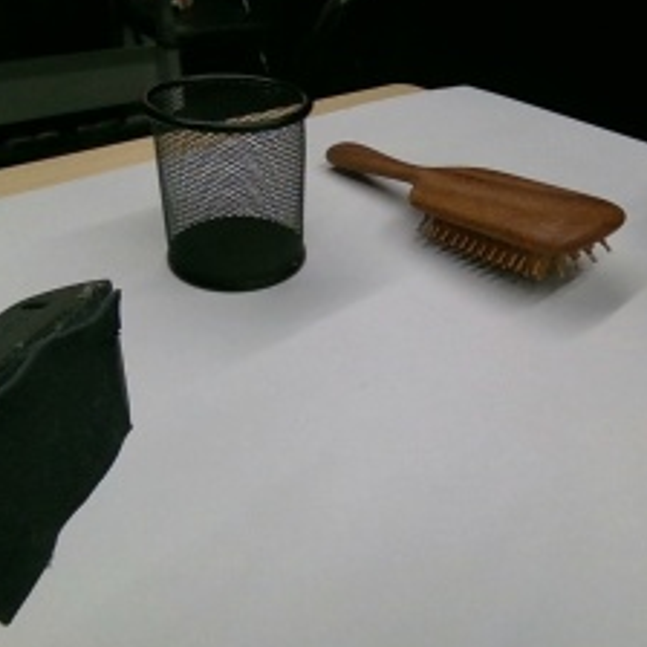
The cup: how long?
0.129 meters, roughly.
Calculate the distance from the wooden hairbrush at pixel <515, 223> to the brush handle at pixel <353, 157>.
Close to 0.165 meters.
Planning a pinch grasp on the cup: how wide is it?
Roughly 0.075 meters.
